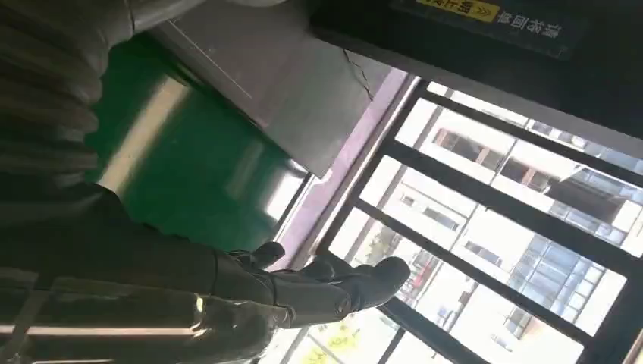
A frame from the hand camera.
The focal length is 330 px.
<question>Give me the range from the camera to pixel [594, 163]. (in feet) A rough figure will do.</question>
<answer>8ft</answer>
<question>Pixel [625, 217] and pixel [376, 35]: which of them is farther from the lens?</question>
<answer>pixel [625, 217]</answer>
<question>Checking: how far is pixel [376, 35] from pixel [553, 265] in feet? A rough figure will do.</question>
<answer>9ft</answer>
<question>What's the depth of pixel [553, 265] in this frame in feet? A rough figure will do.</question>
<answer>8ft</answer>
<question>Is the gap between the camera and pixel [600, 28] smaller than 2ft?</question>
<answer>yes</answer>
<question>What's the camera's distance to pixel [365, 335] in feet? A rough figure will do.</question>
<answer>9ft</answer>
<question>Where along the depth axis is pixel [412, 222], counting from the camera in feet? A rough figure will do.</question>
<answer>9ft</answer>
